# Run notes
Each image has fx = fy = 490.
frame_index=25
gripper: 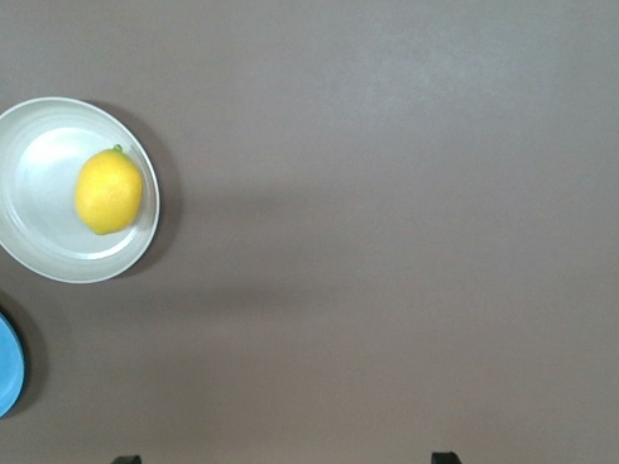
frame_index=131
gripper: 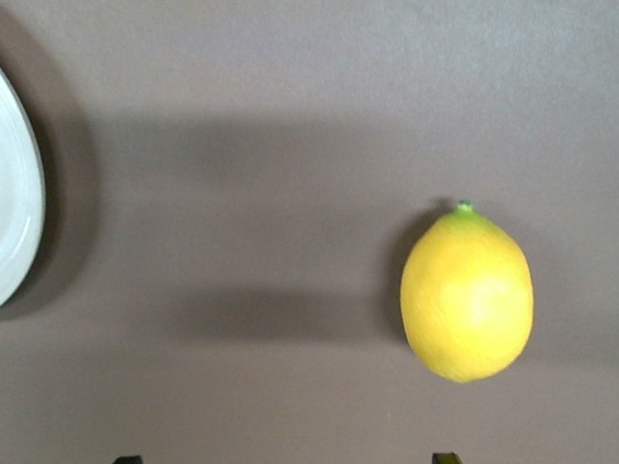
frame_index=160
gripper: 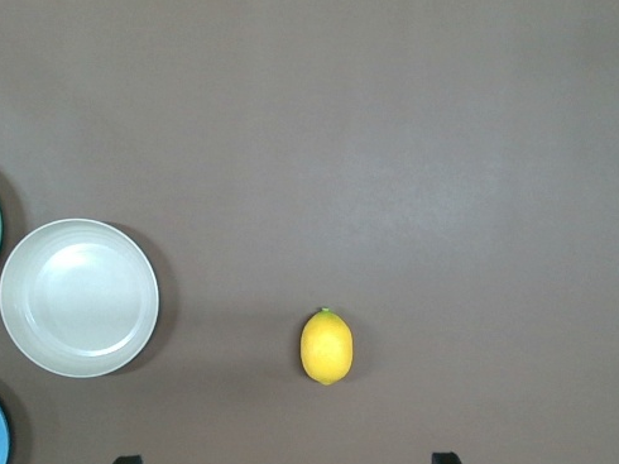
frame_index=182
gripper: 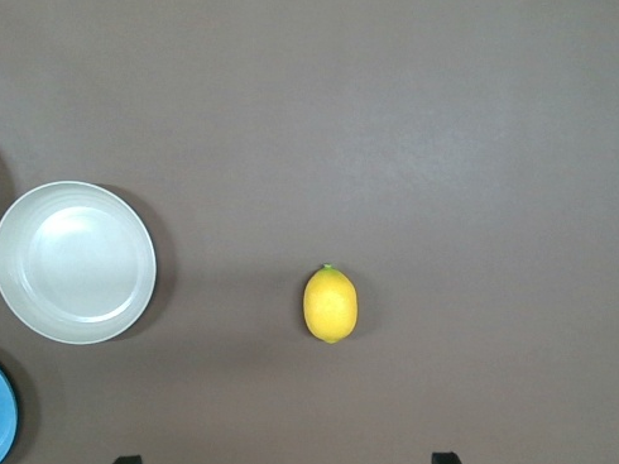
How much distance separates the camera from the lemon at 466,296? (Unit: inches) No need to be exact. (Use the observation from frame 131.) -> Looks like 8 inches.
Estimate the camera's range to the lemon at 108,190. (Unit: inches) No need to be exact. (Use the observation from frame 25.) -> 19 inches, roughly.
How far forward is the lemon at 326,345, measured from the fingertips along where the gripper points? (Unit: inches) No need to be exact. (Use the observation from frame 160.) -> 16 inches forward.
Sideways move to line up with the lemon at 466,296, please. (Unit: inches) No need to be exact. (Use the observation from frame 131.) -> Just about 3 inches to the right.
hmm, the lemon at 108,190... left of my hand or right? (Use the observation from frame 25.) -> Going by the photo, left.
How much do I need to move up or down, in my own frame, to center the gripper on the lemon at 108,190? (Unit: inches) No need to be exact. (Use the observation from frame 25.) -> Estimate: 4 inches up.
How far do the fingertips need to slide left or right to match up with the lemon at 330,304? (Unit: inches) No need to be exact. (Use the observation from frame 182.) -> Just about 1 inch to the right.
